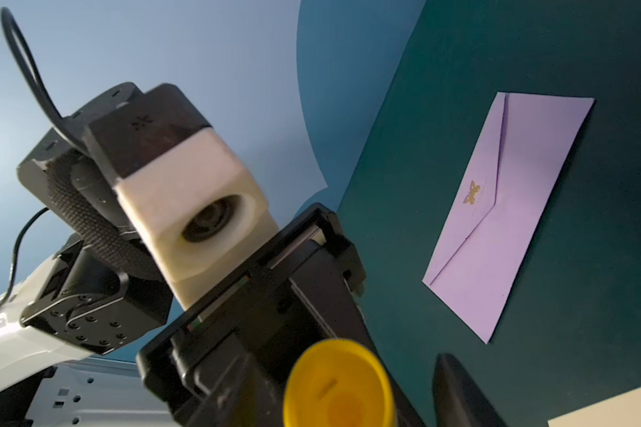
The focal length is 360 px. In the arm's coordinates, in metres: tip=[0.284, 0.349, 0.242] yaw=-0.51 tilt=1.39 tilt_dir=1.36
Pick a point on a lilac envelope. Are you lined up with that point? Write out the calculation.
Lilac envelope: at (532, 124)
Where the gripper would land, going straight down: (353, 381)
Error right in the image ≈ -0.007 m, after correcting for the viewing angle (in raw pixels, the point is right of the landing spot)
Error up in the image ≈ 0.250 m
Image right, in the arm's axes = (cos(yaw), sin(yaw)) = (cos(-0.51), sin(-0.51)) = (0.873, -0.488)
Image up, in the arm's axes = (-sin(yaw), cos(yaw)) = (0.488, 0.873)
Move = error right × image right + error up × image up = -0.007 × (0.873, -0.488) + 0.250 × (0.488, 0.873) = (0.116, 0.222) m
New position = tip + move = (0.284, 0.349) + (0.116, 0.222) = (0.400, 0.571) m
Distance to move = √(0.116² + 0.222²) = 0.250 m
Lined up (within 0.02 m)? 0.250 ≥ 0.02, so no
